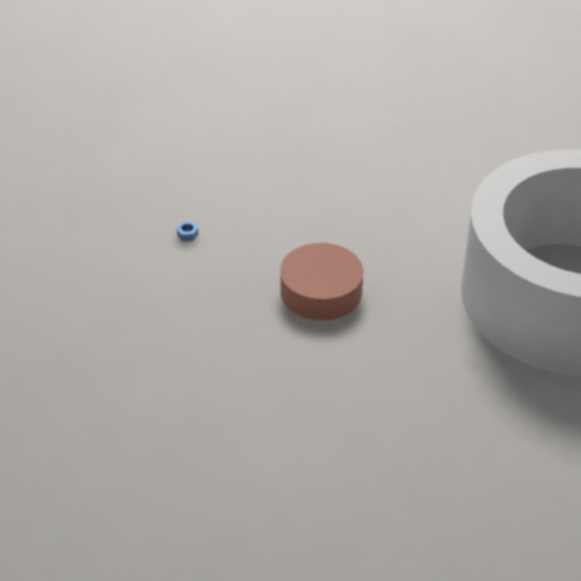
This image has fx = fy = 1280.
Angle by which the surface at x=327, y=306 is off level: 90°
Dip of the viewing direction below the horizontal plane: 43°
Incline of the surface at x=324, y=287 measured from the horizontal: 0°
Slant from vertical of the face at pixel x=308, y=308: 0°
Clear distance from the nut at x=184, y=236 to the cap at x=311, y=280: 5.4 cm
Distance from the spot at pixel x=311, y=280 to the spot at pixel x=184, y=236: 7.7 cm
